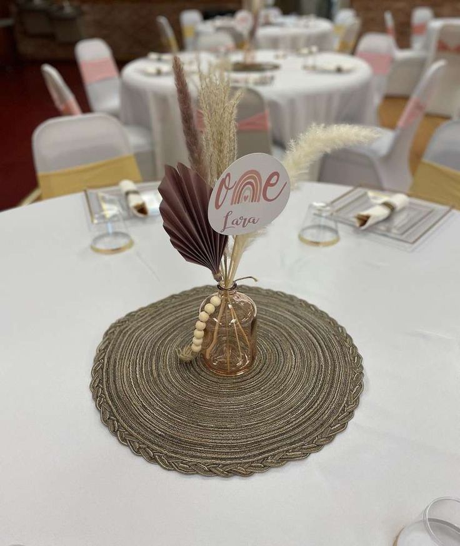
Where along the depth axis is the woven round placemat at pixel (x=224, y=406), counting from the camera?
A. 2.5m B. 1.2m C. 0.5m D. 0.3m
-> B. 1.2m
What depth would a depth sensor at the camera report for the spot at pixel (x=350, y=294)?
A. 0.7m B. 1.4m
-> B. 1.4m
how far is the white rolled napkin at pixel (x=381, y=210) from the wooden bead garland at pixel (x=203, y=323) in real life
A. 1.0m B. 0.2m C. 0.3m D. 0.6m
-> D. 0.6m
If I'm looking through this camera, how far away is the wooden bead garland at pixel (x=203, y=323)?
A. 0.7m B. 3.1m C. 1.2m D. 1.9m
-> C. 1.2m
